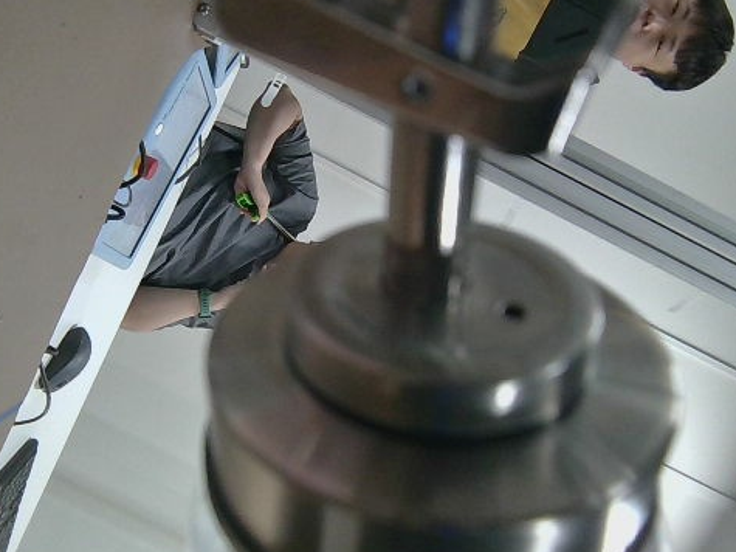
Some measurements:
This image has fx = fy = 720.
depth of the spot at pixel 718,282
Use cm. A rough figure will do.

60 centimetres

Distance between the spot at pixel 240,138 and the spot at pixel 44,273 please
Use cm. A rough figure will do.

118 centimetres

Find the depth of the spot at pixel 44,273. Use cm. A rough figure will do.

54 centimetres

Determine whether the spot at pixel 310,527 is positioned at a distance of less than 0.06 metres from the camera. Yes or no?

no

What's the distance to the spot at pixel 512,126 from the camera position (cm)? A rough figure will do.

12 centimetres

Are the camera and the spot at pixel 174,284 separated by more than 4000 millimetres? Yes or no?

no

